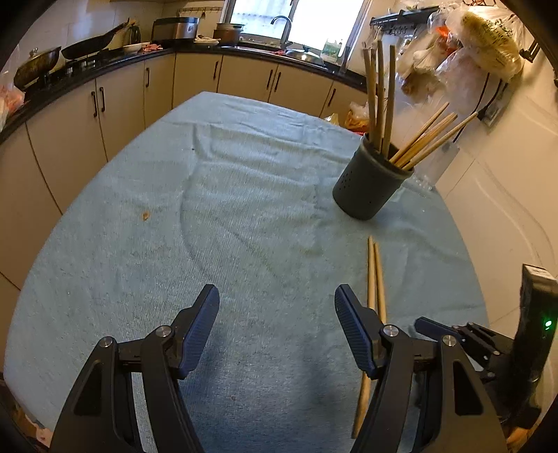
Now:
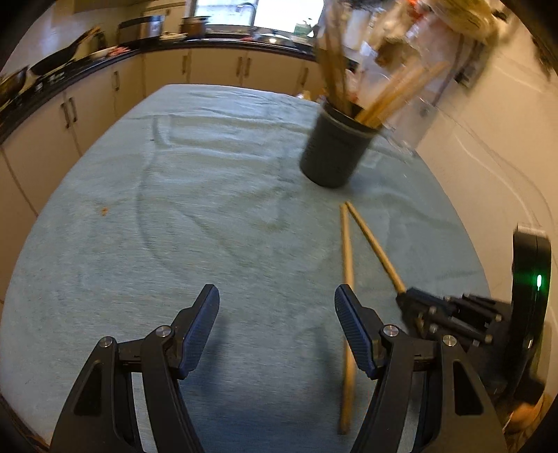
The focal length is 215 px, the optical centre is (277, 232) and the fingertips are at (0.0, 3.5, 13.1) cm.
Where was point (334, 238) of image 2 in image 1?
[361, 267]
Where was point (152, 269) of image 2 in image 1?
[198, 281]
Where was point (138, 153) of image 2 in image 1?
[179, 161]
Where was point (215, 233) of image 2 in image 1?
[258, 253]
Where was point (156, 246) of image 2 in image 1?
[202, 259]
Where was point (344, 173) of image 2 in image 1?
[375, 207]
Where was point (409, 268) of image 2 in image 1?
[421, 298]
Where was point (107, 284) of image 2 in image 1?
[149, 290]
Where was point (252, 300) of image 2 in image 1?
[289, 318]
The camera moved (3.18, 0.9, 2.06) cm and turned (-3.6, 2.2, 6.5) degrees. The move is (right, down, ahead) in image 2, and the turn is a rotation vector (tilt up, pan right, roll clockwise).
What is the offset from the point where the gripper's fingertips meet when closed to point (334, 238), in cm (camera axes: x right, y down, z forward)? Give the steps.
In image 1: (361, 267)
Lens distortion: too large to triangulate
Estimated depth: about 22.1 cm
Right of the camera = (x - centre x) * depth / focal length = (334 - 277) * 22.1 / 215 = 5.9 cm
Down from the camera = (y - centre y) * depth / focal length = (238 - 232) * 22.1 / 215 = 0.6 cm
Offset = (right, down, depth) - fingertips = (5.9, 0.6, 22.1) - (0.0, 3.5, 13.1) = (5.9, -2.9, 9.0) cm
If I closed now, would that point be between the fingertips? no
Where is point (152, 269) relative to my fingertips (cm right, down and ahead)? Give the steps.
In image 1: (198, 281)
Lens distortion: too large to triangulate
Estimated depth: about 15.5 cm
Right of the camera: about -10.4 cm
Down from the camera: about 3.1 cm
Offset = (right, down, depth) - fingertips = (-10.4, 3.1, 15.5) - (0.0, 3.5, 13.1) = (-10.4, -0.4, 2.4) cm
If I closed now, would that point be between the fingertips? no
